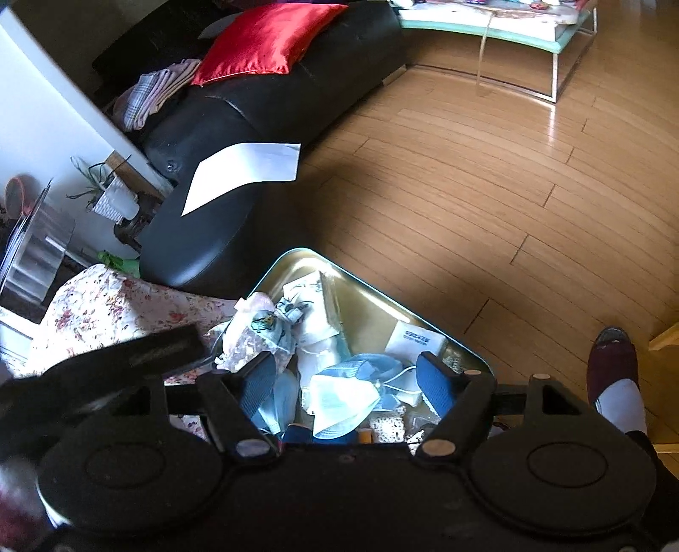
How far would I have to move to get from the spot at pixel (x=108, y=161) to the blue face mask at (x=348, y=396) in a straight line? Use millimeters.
1048 mm
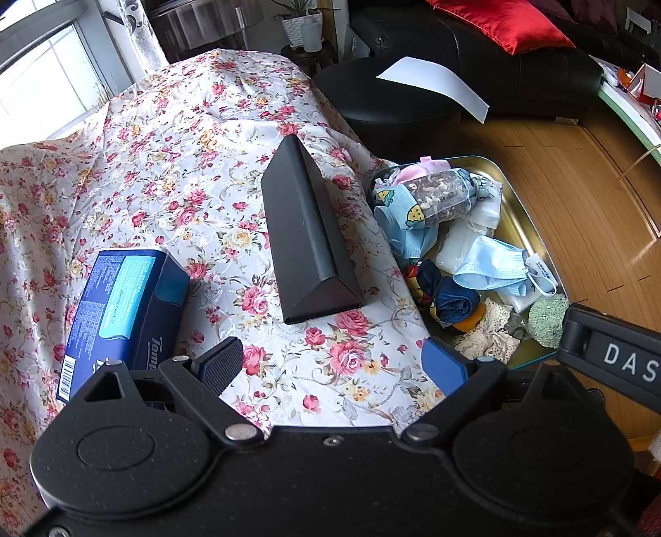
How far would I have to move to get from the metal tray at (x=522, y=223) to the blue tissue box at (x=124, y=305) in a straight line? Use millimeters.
444 mm
